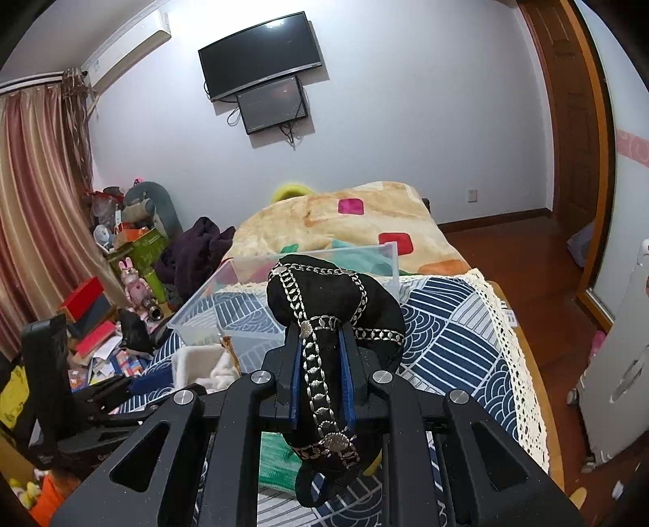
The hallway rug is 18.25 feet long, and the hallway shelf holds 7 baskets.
(1) Which of the spot at (510, 302) and the colourful blanket at (357, 219) is the camera farther from? Reply in plain English.
Solution: I think the spot at (510, 302).
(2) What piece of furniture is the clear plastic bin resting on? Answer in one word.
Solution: Bed
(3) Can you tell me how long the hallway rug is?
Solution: The hallway rug is 18.25 feet long.
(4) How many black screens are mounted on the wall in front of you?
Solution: Two screens.
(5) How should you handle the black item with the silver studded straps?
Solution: Grip it gently by its soft fabric and keep the studded straps from snagging on anything nearby.
